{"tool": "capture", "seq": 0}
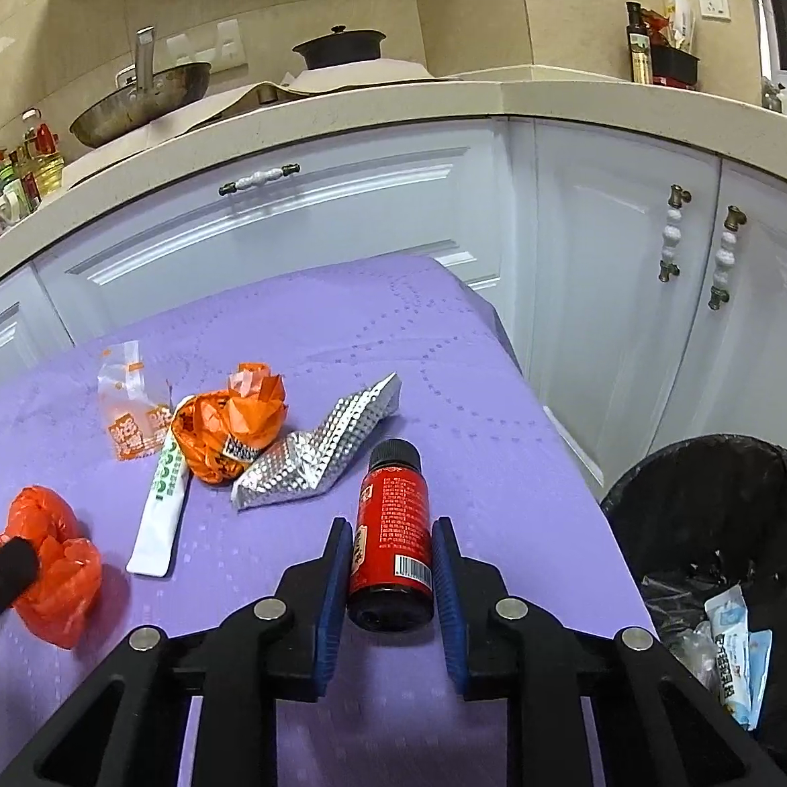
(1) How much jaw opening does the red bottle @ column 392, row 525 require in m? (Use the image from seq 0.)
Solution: 0.022 m.
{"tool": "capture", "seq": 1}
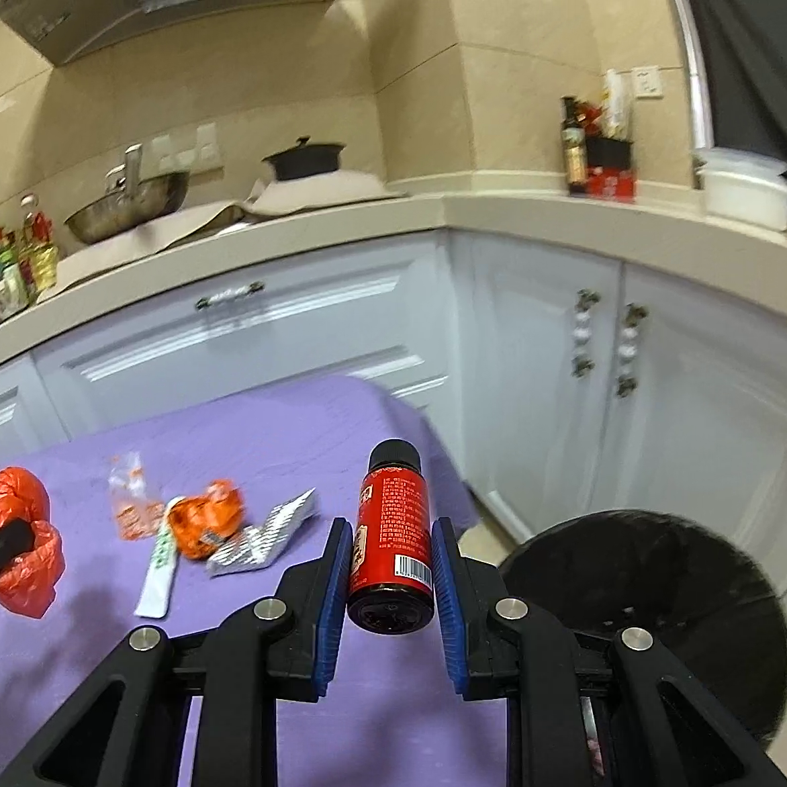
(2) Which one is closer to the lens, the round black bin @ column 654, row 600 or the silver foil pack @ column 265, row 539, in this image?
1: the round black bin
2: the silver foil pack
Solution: 2
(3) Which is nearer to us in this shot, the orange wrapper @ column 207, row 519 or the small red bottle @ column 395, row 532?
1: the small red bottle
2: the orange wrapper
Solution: 1
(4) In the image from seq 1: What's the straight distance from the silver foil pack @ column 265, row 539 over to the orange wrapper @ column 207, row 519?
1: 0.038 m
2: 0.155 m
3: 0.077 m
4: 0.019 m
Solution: 1
